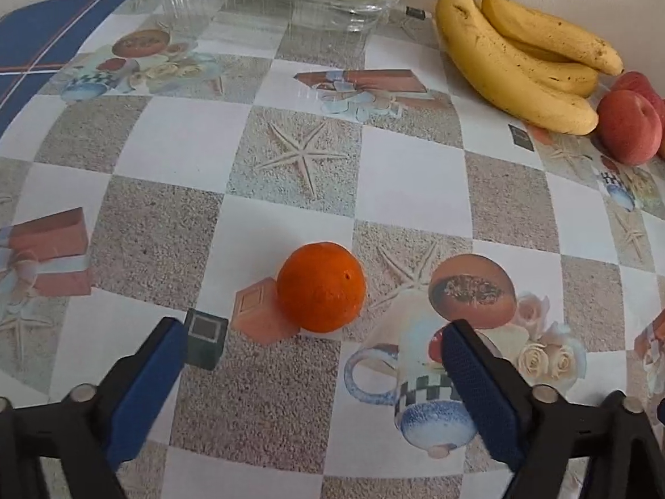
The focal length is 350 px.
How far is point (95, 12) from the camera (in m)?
0.27
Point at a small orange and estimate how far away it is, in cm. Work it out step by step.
Location: (320, 282)
Opposite edges: (321, 242), (321, 332)
Size in the image = 332 - 242 = 90 px
Actual size ≈ 3.6 cm
Depth = focal length * actual size / size in the image = 350 * 3.6 / 90 = 14.0 cm
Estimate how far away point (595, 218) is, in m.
0.19
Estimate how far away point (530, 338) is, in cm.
15.4
